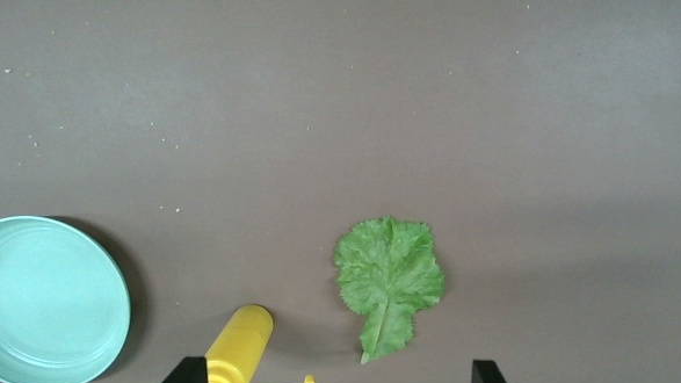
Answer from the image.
**Assuming the yellow squeeze bottle stays put, should the leaf be carried down or up in the picture to reach it?**
down

**Is the yellow squeeze bottle to the left or right of the leaf in the image?**
left

